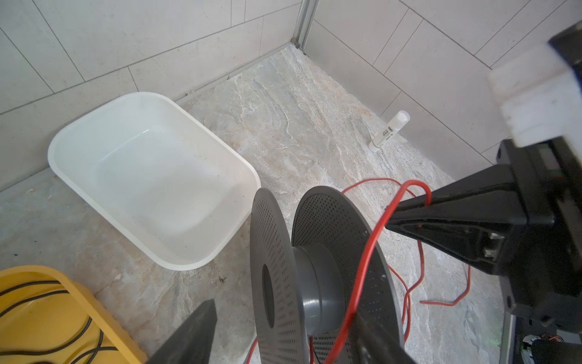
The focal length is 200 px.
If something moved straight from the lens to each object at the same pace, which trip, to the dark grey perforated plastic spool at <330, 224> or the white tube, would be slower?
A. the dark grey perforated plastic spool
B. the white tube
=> B
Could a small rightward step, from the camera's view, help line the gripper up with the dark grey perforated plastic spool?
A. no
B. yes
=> B
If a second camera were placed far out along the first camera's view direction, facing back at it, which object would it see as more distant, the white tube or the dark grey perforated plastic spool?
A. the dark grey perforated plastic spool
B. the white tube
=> A
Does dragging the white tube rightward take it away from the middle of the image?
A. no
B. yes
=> B
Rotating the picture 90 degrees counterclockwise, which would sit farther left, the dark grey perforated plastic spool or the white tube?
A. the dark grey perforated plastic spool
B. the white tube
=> B
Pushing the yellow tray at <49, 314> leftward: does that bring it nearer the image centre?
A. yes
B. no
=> B
